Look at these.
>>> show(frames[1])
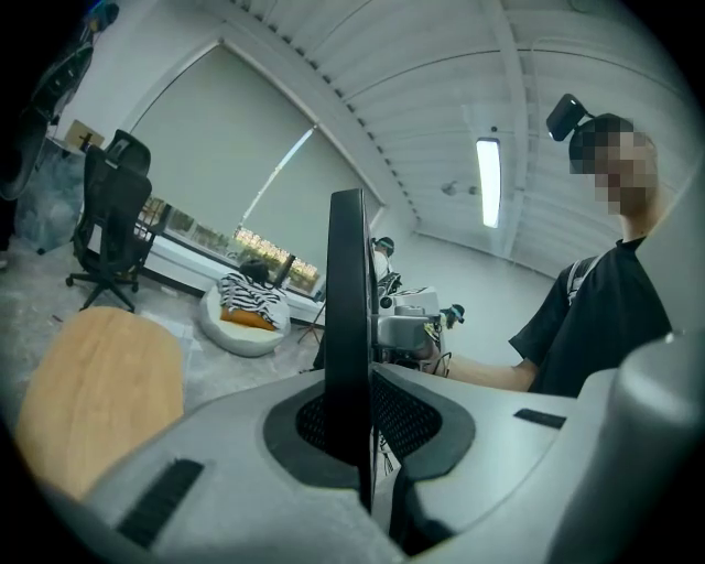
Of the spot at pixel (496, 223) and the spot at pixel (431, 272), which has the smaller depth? The spot at pixel (496, 223)
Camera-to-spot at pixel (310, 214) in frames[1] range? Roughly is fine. 2.1 metres
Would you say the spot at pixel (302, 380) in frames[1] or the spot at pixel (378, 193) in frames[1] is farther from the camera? The spot at pixel (378, 193) in frames[1]
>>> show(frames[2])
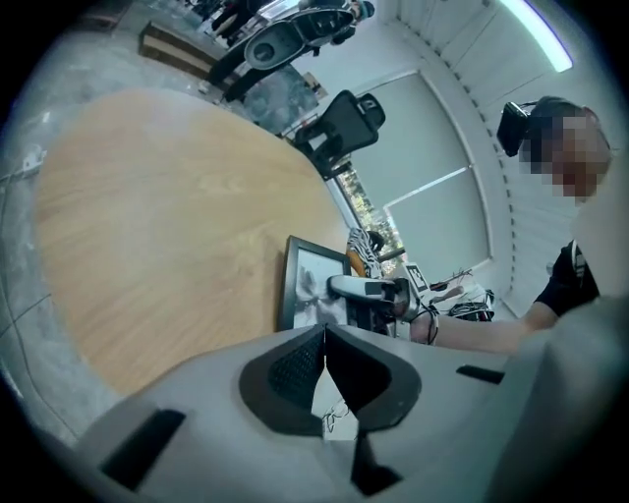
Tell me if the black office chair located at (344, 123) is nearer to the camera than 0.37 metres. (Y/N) N
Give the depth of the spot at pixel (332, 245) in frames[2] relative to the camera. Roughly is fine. 0.5 metres
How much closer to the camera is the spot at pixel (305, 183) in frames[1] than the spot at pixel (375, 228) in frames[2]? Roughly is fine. 0.3 metres
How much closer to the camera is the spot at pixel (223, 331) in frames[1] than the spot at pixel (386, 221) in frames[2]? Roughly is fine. 1.0 metres
